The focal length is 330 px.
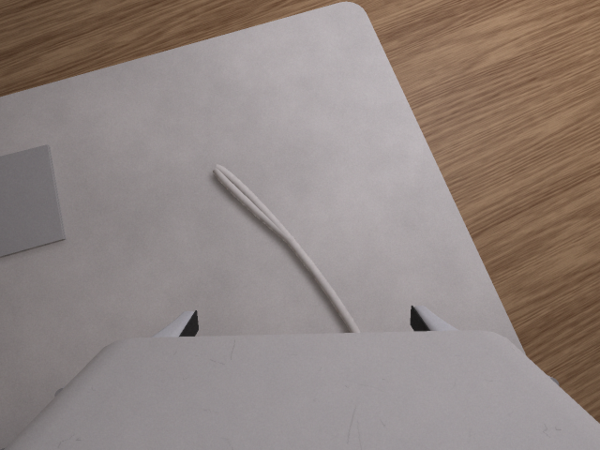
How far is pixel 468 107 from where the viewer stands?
255mm

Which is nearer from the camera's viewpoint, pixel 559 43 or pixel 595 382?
pixel 595 382

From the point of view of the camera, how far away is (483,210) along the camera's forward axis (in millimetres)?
238

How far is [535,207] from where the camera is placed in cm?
24.0

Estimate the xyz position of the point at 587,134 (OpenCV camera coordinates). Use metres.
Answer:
(0.219, -0.069, 0.254)

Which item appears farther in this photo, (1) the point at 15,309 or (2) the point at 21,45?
(2) the point at 21,45

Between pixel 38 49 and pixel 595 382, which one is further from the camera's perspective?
pixel 38 49

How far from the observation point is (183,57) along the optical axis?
255mm

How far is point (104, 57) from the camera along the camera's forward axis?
0.253 meters

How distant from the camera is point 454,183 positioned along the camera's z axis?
242 mm

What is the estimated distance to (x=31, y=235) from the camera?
220mm

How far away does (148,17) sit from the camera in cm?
26.1

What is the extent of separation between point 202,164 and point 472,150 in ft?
0.652

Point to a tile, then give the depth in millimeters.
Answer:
(29, 202), 225 millimeters

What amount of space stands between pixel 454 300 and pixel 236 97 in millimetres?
212

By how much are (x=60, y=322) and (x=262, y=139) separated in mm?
180

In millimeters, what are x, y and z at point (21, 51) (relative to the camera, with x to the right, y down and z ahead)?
(-211, -131, 251)

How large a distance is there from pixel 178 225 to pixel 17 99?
0.154 meters
